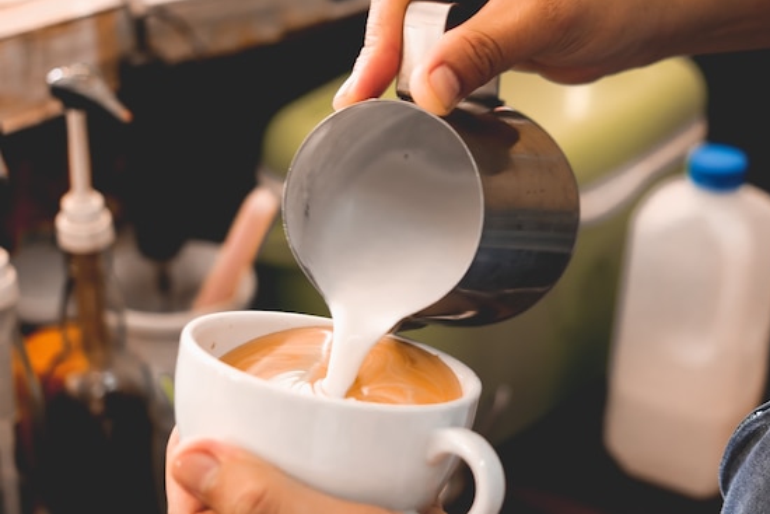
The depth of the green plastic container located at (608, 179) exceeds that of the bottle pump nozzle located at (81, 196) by 20.4 cm.
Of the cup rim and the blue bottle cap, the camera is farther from the blue bottle cap.
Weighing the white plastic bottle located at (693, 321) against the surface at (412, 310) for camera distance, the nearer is the surface at (412, 310).
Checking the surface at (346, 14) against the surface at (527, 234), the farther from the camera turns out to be the surface at (346, 14).
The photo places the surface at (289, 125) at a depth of 102.8 cm.
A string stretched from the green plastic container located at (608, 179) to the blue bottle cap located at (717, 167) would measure 7.1 cm.
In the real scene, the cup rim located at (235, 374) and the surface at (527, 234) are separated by 13.4 cm, point to point.
